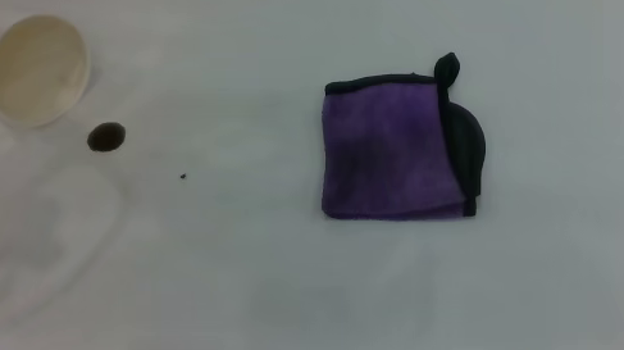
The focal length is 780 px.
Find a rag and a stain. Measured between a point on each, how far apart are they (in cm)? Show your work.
Rag: at (395, 151), depth ≈ 57.7 cm
Stain: at (104, 137), depth ≈ 60.8 cm
Difference across the image ≈ 22.5 cm
Depth difference = 60.8 - 57.7 = 3.1 cm
Straight-line distance = sqrt(difference across the image^2 + depth difference^2) = sqrt(22.5^2 + 3.1^2) = 22.7 cm
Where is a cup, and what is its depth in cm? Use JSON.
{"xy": [36, 72], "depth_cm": 63.3}
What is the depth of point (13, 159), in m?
0.60
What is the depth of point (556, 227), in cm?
54.6
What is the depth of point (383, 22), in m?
0.66
